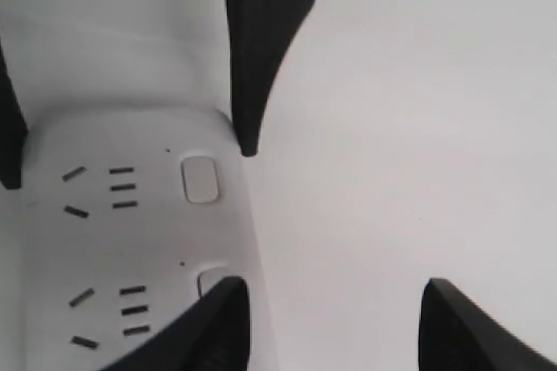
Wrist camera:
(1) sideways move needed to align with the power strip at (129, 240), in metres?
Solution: About 0.064 m to the left.
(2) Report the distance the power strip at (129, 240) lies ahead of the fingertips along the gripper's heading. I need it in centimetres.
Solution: 4.9 cm ahead.
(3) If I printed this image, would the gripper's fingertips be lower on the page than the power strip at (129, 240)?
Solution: Yes.
